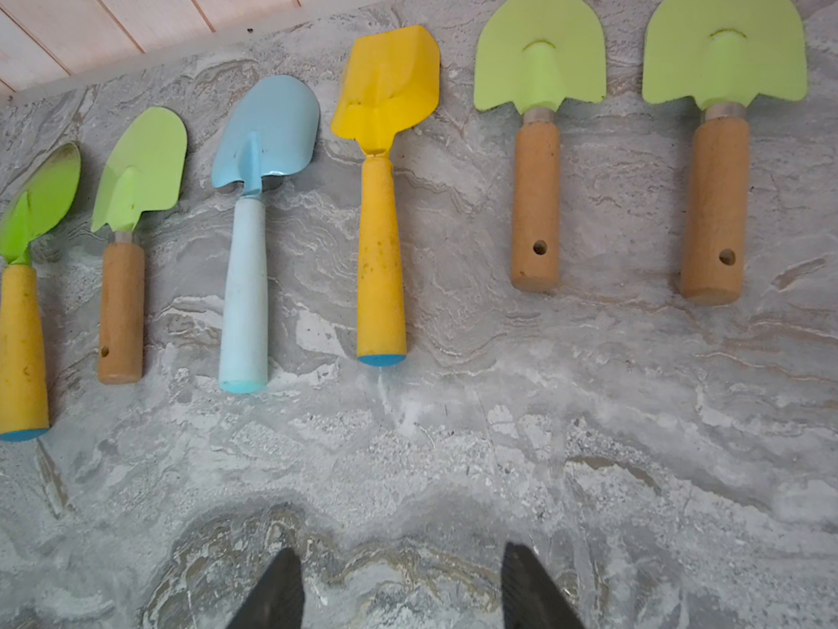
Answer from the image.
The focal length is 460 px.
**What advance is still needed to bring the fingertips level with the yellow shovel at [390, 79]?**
Approximately 22.7 centimetres.

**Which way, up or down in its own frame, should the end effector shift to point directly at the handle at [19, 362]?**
Down.

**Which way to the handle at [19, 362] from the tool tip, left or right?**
Left.

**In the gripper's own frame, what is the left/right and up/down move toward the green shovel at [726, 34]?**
Right 16.3 centimetres / up 10.3 centimetres.

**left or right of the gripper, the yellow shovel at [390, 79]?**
Left.

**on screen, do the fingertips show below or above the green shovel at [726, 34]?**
Below.

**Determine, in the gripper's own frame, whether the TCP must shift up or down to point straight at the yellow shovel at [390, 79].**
Up.

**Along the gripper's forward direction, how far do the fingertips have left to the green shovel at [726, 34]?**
Approximately 20.9 centimetres.

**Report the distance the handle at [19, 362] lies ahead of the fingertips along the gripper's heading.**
Approximately 17.0 centimetres.

